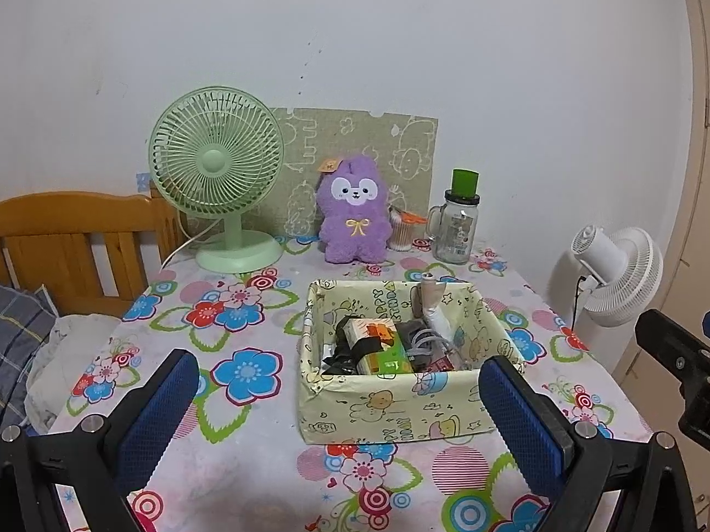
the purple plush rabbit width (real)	5 inches
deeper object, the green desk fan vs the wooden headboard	The wooden headboard
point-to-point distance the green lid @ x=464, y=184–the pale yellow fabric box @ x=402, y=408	19 inches
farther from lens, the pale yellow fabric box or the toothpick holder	The toothpick holder
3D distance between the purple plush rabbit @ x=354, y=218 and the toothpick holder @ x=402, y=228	5 inches
